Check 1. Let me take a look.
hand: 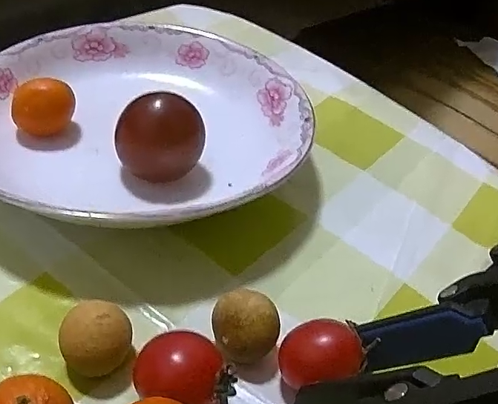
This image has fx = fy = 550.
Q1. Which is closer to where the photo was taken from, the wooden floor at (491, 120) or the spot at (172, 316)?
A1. The spot at (172, 316).

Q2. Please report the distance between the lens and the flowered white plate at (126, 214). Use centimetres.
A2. About 19.5 cm.

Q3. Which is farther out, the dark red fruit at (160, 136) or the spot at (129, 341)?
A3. The dark red fruit at (160, 136).

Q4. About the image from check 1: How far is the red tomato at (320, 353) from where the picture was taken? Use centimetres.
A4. About 17.3 cm.

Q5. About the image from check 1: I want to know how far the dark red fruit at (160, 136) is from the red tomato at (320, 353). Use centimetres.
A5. About 11.8 cm.

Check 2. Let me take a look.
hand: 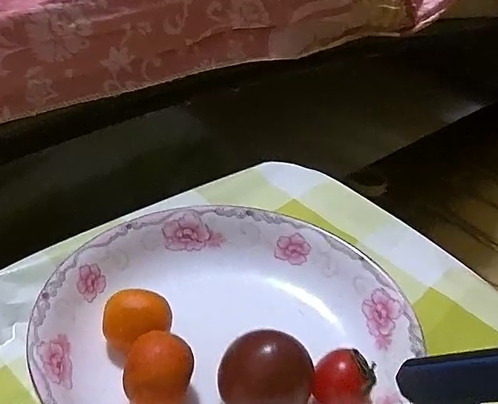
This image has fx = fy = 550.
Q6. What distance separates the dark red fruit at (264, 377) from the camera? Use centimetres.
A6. About 21.1 cm.

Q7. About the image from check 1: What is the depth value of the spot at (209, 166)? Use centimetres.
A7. About 26.9 cm.

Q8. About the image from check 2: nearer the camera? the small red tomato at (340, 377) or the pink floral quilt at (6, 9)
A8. The small red tomato.

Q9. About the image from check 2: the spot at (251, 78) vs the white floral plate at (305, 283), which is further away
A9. The spot at (251, 78).

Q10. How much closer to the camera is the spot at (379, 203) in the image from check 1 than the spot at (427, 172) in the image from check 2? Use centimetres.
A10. 75.3 cm.

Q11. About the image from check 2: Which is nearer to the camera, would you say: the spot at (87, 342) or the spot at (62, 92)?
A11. The spot at (87, 342).

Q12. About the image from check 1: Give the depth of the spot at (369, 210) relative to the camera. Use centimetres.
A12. About 27.5 cm.

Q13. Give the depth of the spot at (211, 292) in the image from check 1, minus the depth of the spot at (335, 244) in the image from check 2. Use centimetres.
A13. -7.7 cm.

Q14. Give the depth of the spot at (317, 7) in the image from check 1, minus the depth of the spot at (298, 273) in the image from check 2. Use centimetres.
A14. 39.0 cm.

